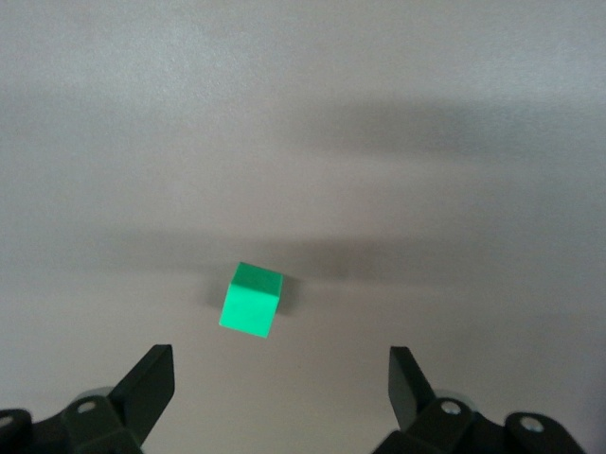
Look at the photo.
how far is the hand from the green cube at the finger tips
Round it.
4 inches
